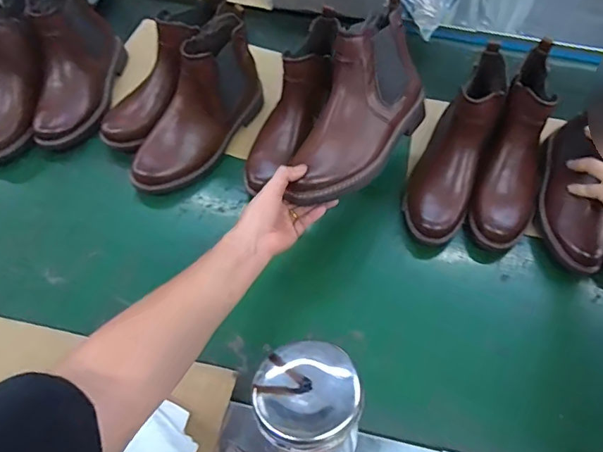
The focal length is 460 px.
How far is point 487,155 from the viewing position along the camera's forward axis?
0.670 metres

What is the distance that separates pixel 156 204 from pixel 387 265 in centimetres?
36.2

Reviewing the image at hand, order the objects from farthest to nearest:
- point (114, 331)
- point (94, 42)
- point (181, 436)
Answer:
point (94, 42), point (181, 436), point (114, 331)

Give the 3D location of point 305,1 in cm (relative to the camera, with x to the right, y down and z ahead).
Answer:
(0.9, -43.9, 89.5)

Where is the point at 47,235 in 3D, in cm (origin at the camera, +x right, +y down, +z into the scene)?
(-37.0, 1.3, 70.2)

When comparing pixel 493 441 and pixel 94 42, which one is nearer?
pixel 493 441

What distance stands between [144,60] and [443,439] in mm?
813

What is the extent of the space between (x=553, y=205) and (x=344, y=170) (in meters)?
0.329

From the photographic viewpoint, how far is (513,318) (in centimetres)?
60.4

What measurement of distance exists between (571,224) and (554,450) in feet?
1.006

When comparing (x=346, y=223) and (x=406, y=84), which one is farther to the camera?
(x=346, y=223)

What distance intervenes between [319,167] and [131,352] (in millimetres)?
300

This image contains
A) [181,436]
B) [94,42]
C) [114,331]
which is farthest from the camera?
[94,42]

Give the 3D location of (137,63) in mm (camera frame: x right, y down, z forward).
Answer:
(-304, -305, 878)

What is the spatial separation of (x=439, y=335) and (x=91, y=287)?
0.486 m

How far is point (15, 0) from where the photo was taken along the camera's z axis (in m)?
0.746

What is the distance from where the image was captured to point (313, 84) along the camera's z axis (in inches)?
26.98

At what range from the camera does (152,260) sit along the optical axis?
0.685 meters

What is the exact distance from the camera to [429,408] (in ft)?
1.986

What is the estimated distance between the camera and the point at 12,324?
630 millimetres

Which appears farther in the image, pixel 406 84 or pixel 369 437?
pixel 406 84

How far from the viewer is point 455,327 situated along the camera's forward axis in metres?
0.622

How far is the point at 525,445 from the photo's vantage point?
53.5cm
